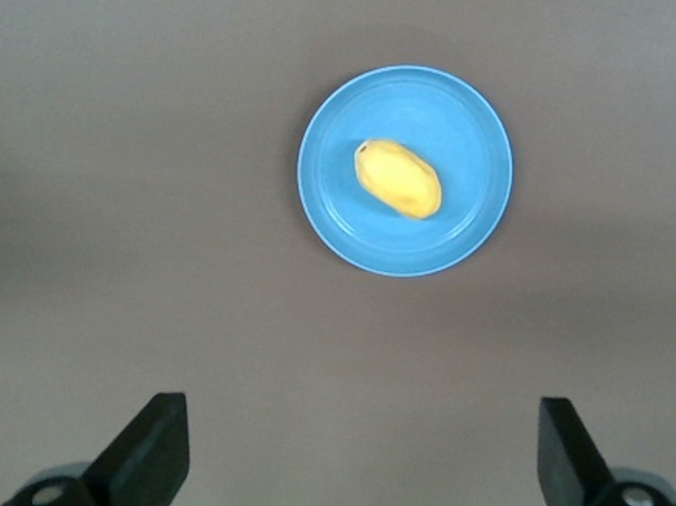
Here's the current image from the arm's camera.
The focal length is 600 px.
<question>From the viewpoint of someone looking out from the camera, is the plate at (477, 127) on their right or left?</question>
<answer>right</answer>
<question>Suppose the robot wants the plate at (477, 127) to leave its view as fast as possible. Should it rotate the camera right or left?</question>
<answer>left</answer>
